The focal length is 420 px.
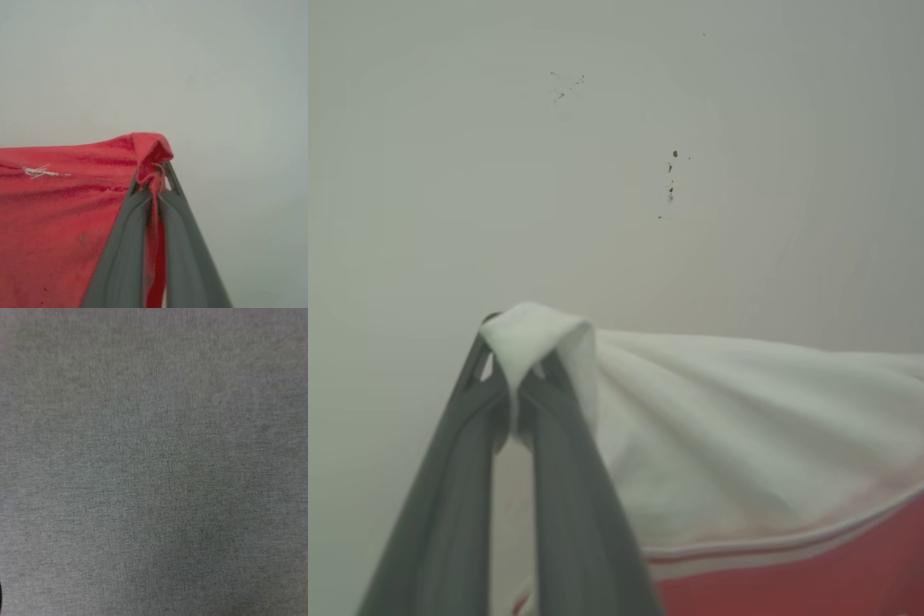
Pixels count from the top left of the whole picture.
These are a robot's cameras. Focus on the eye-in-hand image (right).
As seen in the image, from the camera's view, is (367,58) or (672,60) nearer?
(367,58)

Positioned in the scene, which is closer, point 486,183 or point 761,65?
point 486,183

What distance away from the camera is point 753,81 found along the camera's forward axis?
455 millimetres

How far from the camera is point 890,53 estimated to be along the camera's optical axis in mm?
498

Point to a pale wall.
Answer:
[327, 171]

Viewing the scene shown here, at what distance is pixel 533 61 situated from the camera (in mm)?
376

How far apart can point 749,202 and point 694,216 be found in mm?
64

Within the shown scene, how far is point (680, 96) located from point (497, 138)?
7.44 inches

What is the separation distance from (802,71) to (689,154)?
0.150 m

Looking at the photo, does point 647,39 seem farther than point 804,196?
No

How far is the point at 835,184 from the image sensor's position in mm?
502

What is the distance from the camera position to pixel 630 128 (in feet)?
1.372

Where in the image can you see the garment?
(779,428)

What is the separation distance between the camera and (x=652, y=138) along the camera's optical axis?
428mm

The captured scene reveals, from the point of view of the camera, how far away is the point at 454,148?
36.5 cm

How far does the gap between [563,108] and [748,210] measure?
22.7 cm

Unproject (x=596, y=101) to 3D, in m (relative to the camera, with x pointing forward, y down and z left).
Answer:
(0.399, -0.198, 0.019)

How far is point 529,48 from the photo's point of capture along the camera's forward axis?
1.229ft

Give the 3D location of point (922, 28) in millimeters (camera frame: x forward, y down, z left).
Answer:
(517, -314, -343)
